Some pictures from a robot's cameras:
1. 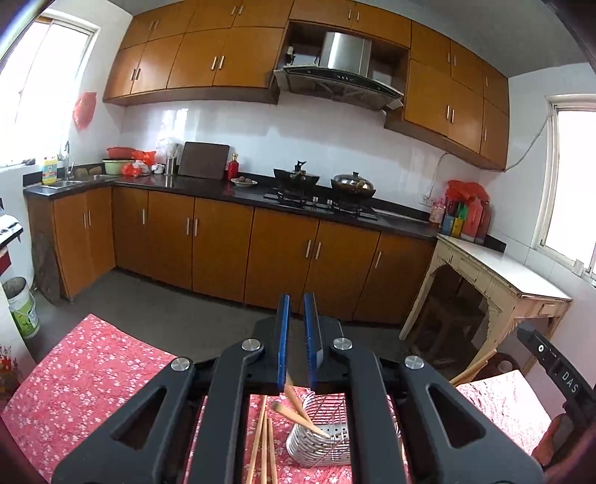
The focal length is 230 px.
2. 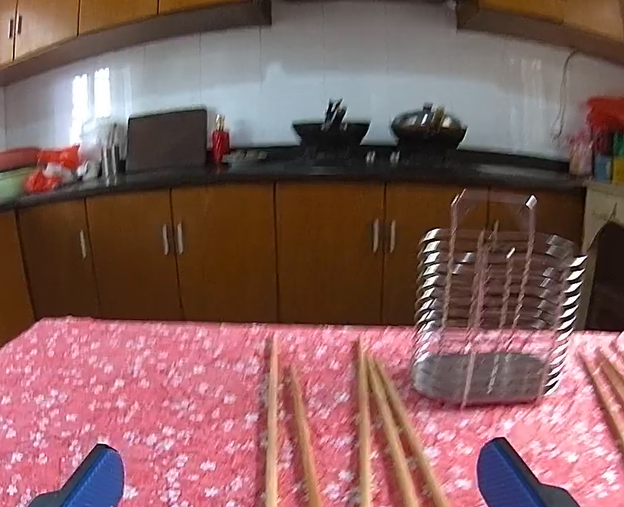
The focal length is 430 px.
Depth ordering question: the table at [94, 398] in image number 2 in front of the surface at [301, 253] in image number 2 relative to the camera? Yes.
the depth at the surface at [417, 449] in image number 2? About 0.27 m.
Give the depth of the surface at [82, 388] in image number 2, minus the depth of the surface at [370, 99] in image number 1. -1.02 m.
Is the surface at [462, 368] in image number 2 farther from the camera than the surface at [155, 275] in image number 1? No.
